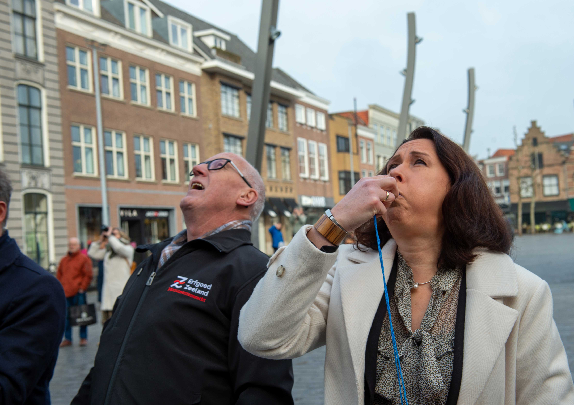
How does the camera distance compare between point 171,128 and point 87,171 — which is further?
point 171,128

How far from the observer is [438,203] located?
6.36 ft

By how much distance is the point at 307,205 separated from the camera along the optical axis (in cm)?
4034

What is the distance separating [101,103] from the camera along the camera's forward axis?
23.3 metres

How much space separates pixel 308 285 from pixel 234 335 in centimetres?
65

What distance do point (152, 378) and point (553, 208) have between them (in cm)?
6905

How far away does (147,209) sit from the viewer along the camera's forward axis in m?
25.9

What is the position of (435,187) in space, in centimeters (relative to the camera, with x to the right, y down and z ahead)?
(53, -5, 194)

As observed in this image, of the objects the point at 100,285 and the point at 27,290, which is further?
the point at 100,285

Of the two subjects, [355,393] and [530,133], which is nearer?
[355,393]

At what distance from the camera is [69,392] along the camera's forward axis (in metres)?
5.74

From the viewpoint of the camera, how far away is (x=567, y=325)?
7.55 m

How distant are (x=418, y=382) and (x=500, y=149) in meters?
76.4

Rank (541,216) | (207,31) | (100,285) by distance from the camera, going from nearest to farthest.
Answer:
(100,285)
(207,31)
(541,216)

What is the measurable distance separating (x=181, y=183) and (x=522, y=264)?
55.2 feet

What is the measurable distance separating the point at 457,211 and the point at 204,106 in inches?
1146

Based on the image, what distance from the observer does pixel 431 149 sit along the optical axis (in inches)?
78.8

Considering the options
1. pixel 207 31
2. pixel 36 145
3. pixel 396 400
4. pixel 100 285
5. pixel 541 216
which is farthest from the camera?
pixel 541 216

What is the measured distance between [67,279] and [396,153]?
788 cm

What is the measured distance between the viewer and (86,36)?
23.0m

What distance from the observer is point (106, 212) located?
21609mm

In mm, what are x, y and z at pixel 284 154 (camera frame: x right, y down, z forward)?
(-175, -3364, 38000)

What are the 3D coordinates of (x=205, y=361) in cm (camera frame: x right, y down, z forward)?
(-32, 64, 217)
